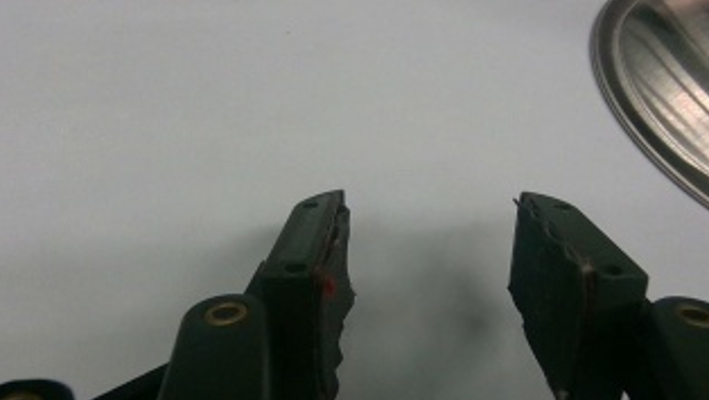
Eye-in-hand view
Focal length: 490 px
**Question:** Guess how far the spot at pixel 529,35 is from the lens.
[1] 32.9 cm [2] 61.5 cm [3] 17.6 cm [4] 114.8 cm
**Answer:** [3] 17.6 cm

**Question:** Guess how far the spot at pixel 283,98 is from the lens.
[1] 15.2 cm [2] 8.3 cm
**Answer:** [1] 15.2 cm

**Question:** Guess how far the spot at pixel 502,14 is from the lens.
[1] 18.2 cm [2] 10.3 cm [3] 5.9 cm
**Answer:** [1] 18.2 cm

**Question:** Guess how far the spot at pixel 294,258 is from the lens.
[1] 14.7 cm [2] 7.3 cm
**Answer:** [2] 7.3 cm

**Question:** Guess how far the spot at pixel 640,109 is from the lens.
[1] 7.1 cm [2] 15.0 cm
**Answer:** [2] 15.0 cm

